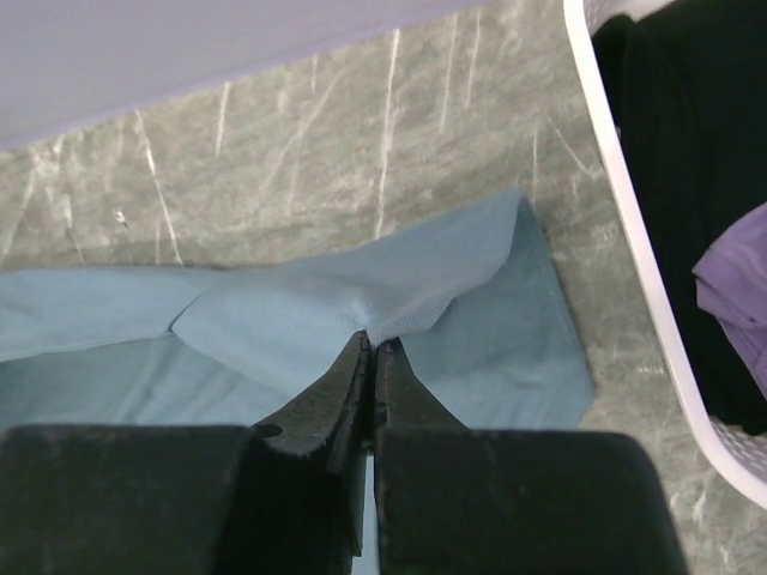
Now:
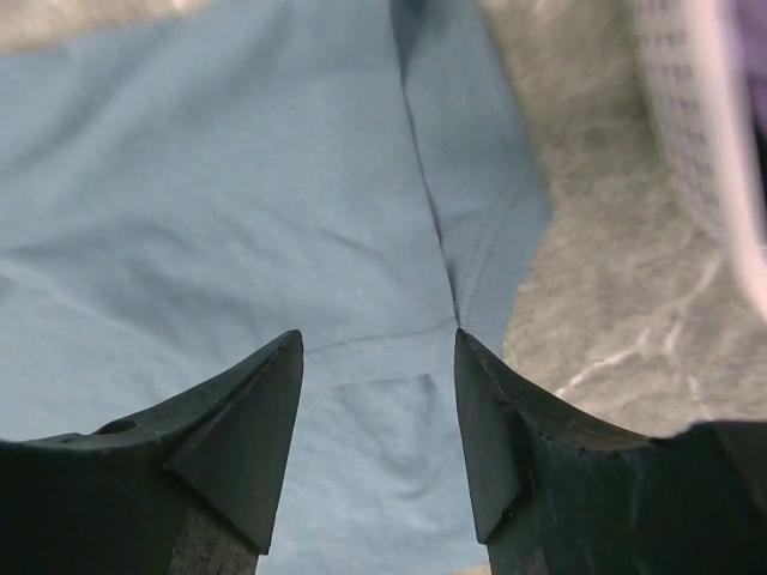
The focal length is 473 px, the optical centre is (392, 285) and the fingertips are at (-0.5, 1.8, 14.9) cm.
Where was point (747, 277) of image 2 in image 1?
[700, 445]
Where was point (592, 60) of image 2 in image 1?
[621, 296]
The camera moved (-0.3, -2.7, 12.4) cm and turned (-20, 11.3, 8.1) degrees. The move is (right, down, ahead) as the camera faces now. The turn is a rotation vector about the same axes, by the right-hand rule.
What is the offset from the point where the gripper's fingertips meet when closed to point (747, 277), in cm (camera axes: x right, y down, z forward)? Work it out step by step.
In image 1: (700, 445)
Lens distortion: small
With the camera's turn undone = (700, 445) rotated by (20, -11.3, -8.1) degrees = (578, 235)
Shift in x = 578 - 747 = -169 px
Pixels from centre = 578 - 392 = 186 px
Depth = (focal length × move right - pixels from centre × move ahead) / shift = (473 × (-0.3) - 186 × 12.4) / (-169) = (-141.9 - 2306.4) / (-169) = -2448.3 / (-169) = 14.5 cm
Right of the camera = (x - centre x) × depth / focal length = (747 - 392) × 14.5 / 473 = 10.9 cm
Down from the camera = (y - centre y) × depth / focal length = (277 - 285) × 14.5 / 473 = -0.2 cm
Offset = (right, down, depth) - fingertips = (10.9, -0.2, 14.5) - (-0.5, 1.8, 14.9) = (11.4, -2.0, -0.4) cm
Between the fingers? no
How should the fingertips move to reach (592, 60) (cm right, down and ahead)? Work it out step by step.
In image 1: (621, 296)
Lens distortion: small
With the camera's turn undone = (621, 296) rotated by (20, -11.3, -8.1) degrees = (512, 104)
Shift in x = 512 - 592 = -80 px
Pixels from centre = 512 - 392 = 120 px
Depth = (focal length × move right - pixels from centre × move ahead) / shift = (473 × (-0.3) - 120 × 12.4) / (-80) = (-141.9 - 1488) / (-80) = -1629.9 / (-80) = 20.4 cm
Right of the camera = (x - centre x) × depth / focal length = (592 - 392) × 20.4 / 473 = 8.6 cm
Down from the camera = (y - centre y) × depth / focal length = (60 - 285) × 20.4 / 473 = -9.7 cm
Offset = (right, down, depth) - fingertips = (8.6, -9.7, 20.4) - (-0.5, 1.8, 14.9) = (9.1, -11.5, 5.5) cm
Between the fingers? no
